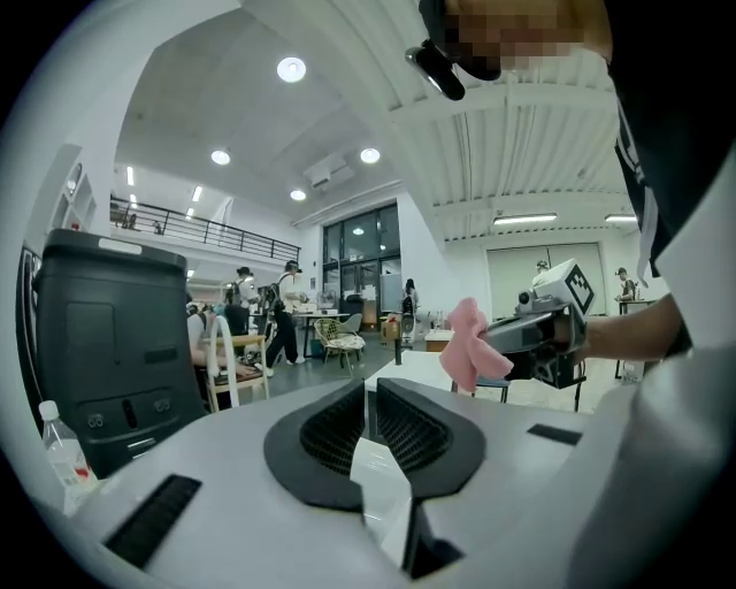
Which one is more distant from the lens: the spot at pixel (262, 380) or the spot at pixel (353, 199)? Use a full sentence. Comparing the spot at pixel (353, 199) and the spot at pixel (262, 380), the more distant object is the spot at pixel (353, 199).
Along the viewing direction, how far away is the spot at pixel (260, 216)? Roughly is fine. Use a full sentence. Relative to the camera, the spot at pixel (260, 216) sits at a depth of 5.5 meters.
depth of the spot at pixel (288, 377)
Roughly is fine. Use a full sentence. From where the picture was taken, the spot at pixel (288, 377) is about 2.1 meters away.
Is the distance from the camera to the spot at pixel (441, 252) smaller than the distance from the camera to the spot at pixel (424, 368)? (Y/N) N
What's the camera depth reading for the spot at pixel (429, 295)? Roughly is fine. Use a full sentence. The depth at the spot at pixel (429, 295) is 4.9 meters.
